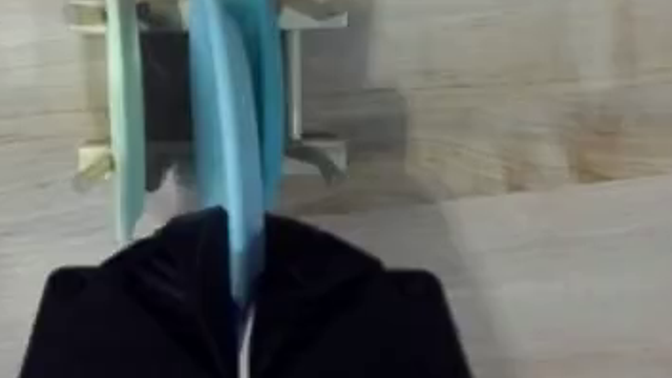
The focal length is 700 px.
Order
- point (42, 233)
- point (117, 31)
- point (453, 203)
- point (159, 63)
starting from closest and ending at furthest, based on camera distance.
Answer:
1. point (117, 31)
2. point (159, 63)
3. point (42, 233)
4. point (453, 203)

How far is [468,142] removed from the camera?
14.08 inches

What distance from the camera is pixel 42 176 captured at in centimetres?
32.8

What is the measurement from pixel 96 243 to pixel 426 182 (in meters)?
0.168

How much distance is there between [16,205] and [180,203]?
82 mm

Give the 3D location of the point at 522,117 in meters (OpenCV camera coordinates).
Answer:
(0.090, -0.035, 0.359)

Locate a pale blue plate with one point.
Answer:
(212, 111)

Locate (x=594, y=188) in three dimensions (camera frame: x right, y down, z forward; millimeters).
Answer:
(128, -1, 372)

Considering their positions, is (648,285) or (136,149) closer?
(136,149)

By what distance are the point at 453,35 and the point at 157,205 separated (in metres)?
0.166

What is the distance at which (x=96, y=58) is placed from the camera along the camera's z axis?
321mm

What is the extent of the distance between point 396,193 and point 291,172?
5.7cm

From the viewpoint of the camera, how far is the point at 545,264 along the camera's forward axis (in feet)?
1.238

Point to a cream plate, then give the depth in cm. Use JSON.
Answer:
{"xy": [121, 92], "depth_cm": 21.7}

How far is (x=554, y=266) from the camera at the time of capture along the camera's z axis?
1.242 feet

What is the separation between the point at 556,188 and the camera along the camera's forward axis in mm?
369

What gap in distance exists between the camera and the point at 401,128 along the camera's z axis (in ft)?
1.151

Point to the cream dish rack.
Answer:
(100, 20)

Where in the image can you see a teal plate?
[254,44]

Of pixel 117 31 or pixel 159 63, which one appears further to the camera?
pixel 159 63

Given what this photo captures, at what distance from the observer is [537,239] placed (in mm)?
374
